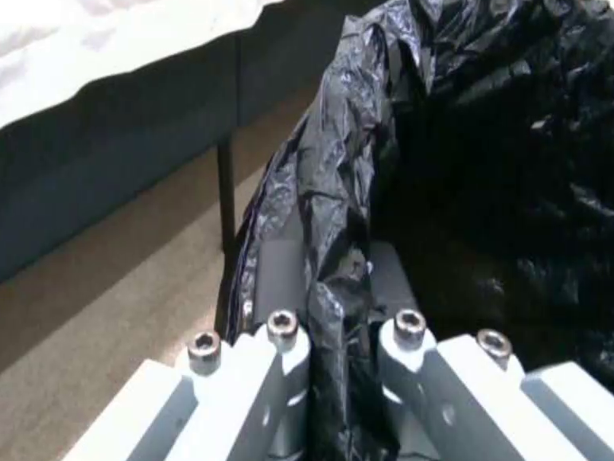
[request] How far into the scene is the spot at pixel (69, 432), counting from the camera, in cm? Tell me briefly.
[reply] That's 46.0 centimetres.
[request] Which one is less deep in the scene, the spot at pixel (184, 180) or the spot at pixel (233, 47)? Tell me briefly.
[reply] The closer one is the spot at pixel (233, 47).
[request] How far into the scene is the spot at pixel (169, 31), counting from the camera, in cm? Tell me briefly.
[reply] About 36.6 centimetres.
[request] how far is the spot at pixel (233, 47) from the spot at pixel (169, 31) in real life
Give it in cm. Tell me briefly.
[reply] 15.2 centimetres or so.
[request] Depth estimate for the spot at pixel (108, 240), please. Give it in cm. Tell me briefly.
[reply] Depth: 68.8 centimetres.
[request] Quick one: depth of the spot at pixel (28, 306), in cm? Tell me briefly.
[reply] Roughly 57.2 centimetres.
